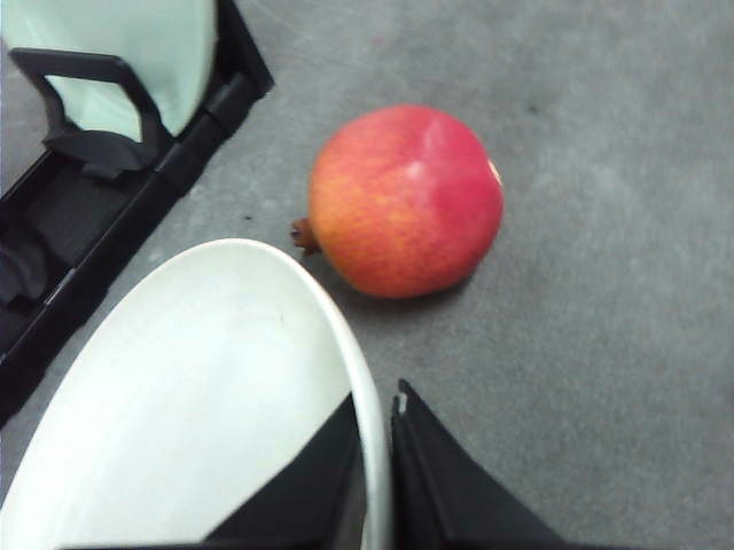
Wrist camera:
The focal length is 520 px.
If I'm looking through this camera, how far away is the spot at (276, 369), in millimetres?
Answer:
163
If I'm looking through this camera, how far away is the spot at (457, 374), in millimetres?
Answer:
214
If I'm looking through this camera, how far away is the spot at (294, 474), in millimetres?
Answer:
84
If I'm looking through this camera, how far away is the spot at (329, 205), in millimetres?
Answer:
195
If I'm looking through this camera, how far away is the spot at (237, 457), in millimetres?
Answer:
167
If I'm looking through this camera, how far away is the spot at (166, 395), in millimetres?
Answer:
198
